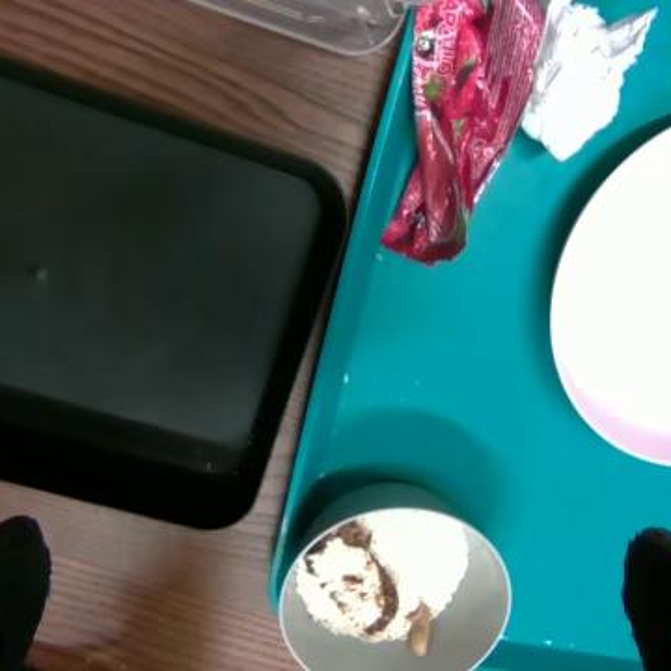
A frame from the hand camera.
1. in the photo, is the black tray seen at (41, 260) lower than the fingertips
no
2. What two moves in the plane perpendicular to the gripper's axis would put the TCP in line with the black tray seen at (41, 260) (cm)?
left 14.6 cm / down 2.4 cm
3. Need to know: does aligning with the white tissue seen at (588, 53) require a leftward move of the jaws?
no
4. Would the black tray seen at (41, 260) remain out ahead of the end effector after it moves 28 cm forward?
no
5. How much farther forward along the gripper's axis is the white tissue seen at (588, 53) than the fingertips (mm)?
around 205 mm
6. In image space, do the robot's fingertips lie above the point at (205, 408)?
no
